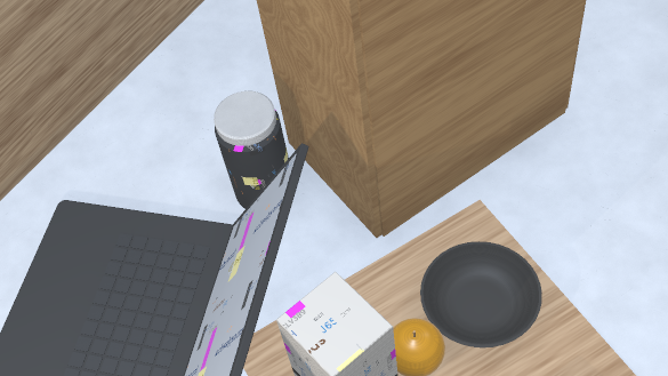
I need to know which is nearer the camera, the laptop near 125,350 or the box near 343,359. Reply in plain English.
The box, it seems.
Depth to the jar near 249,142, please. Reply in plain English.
That's 39.0 in.
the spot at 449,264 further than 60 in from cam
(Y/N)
N
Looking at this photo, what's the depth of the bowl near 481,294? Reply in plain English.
The camera is 39.9 in from the bowl near 481,294.
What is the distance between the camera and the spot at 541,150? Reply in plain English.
44.0 in from the camera.
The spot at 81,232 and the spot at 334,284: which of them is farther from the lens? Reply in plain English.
The spot at 81,232 is further away.
